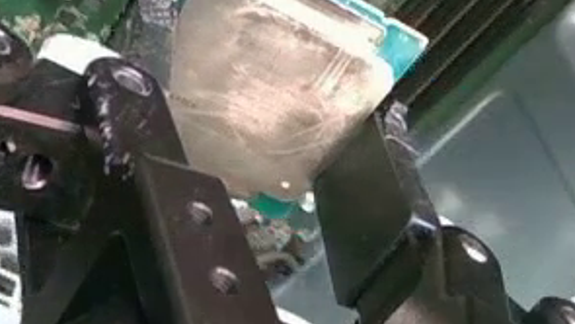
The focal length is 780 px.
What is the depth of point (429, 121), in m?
0.296
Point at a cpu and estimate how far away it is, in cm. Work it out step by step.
Position in the image: (271, 90)
Edges: (174, 25), (352, 127)
Apparent size = √((352 − 174)² + (127 − 25)²) = 205 px
Actual size ≈ 3.9 cm
Distance from the camera = focal length × actual size / apparent size = 780 × 3.9 / 205 = 14.8 cm
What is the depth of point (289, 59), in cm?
14.1
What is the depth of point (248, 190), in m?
0.159
